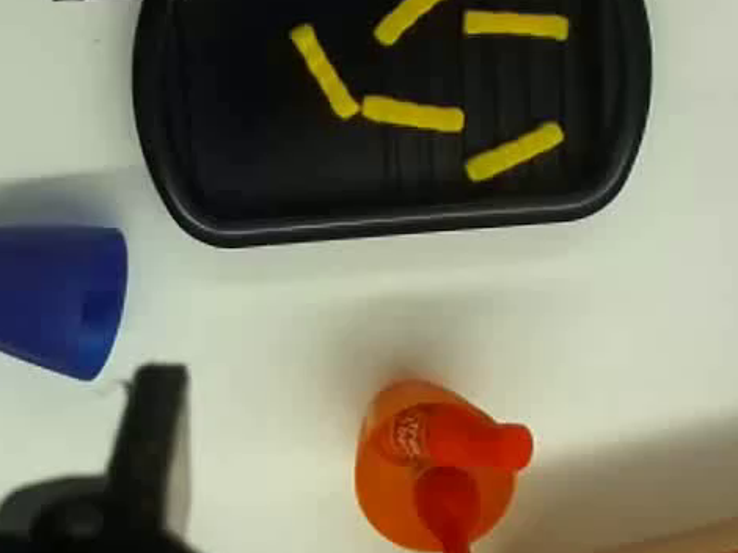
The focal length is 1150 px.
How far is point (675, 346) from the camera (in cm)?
62.7
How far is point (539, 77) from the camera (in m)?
0.59
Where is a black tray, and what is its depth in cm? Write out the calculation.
Position in the image: (277, 172)
Opposite edges: (133, 98), (649, 59)
Span in the image = sqrt((649 - 133)^2 + (98 - 59)^2) = 517 px
Actual span: about 25.8 cm
Depth = focal length * actual span / span in the image = 1150 * 25.8 / 517 = 57.4 cm
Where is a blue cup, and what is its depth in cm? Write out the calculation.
Position in the image: (33, 278)
Opposite edges: (31, 227), (31, 362)
Span in the image = 362 - 227 = 135 px
Actual span: about 6.6 cm
Depth = focal length * actual span / span in the image = 1150 * 6.6 / 135 = 56.2 cm
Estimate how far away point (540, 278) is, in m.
0.62
